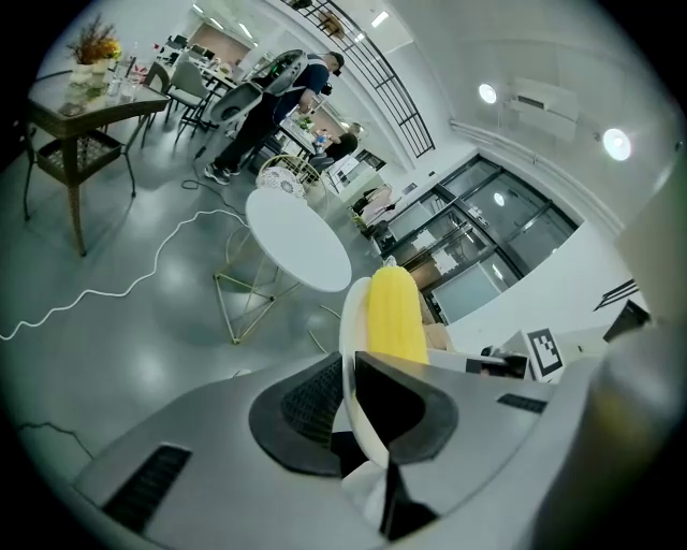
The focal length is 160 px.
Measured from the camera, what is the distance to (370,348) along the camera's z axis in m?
0.126

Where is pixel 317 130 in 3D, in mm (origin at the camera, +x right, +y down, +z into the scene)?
(-1026, -5091, 4590)

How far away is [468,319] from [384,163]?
5759 mm

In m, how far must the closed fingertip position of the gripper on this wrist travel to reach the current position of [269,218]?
0.497

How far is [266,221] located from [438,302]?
12.658 ft

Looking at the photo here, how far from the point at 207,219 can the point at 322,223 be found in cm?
92.4

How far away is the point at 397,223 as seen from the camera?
4.793 metres

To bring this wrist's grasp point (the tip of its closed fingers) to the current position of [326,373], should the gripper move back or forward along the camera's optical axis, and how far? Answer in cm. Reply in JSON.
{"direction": "back", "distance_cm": 2.3}

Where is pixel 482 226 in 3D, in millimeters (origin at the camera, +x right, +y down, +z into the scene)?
(3306, -1176, 3186)

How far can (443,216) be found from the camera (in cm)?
394.8

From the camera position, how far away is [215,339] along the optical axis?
645mm

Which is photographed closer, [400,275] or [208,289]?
[400,275]

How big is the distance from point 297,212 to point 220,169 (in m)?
1.487

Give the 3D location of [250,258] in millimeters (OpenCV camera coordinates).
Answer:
(-704, -119, 1095)

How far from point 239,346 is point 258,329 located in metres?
0.155

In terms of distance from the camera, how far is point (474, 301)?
2.920 meters

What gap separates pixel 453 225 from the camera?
3711 millimetres

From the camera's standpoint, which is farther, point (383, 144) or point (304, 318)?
point (383, 144)

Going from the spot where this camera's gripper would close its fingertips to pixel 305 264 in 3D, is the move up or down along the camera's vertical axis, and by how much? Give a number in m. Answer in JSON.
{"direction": "up", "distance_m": 0.083}

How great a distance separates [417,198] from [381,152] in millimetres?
2324

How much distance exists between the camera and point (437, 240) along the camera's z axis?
3876 millimetres

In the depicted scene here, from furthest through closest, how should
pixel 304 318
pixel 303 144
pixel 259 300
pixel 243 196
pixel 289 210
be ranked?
1. pixel 303 144
2. pixel 243 196
3. pixel 304 318
4. pixel 259 300
5. pixel 289 210

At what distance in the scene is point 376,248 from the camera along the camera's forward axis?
4.934 metres

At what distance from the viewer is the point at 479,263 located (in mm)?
3083

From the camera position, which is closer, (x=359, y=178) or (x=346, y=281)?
(x=346, y=281)

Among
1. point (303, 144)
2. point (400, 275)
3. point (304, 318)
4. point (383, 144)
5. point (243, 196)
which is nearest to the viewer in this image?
point (400, 275)

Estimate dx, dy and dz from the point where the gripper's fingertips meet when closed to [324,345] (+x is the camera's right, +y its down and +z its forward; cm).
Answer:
(-17.7, 50.3, 109.7)
